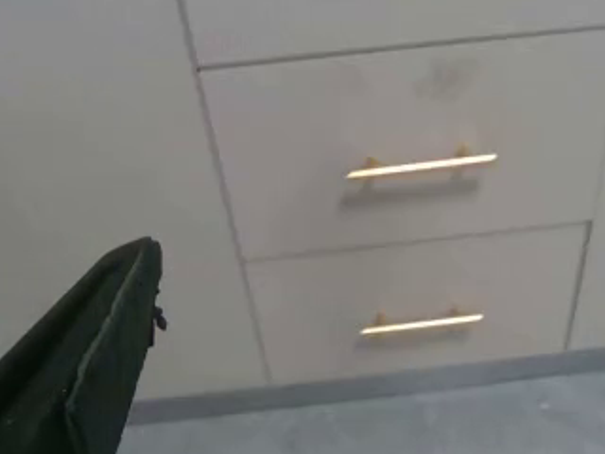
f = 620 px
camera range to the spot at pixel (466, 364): 91.9 centimeters
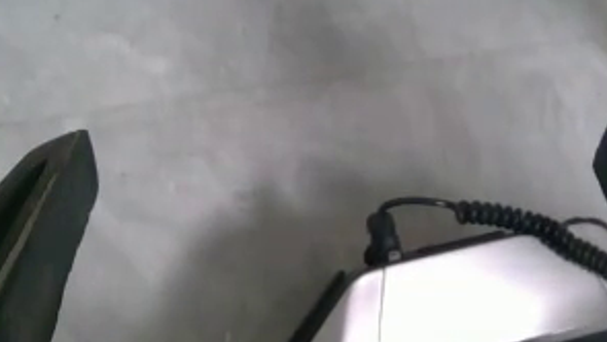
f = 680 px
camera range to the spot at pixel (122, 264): 79.5 centimeters
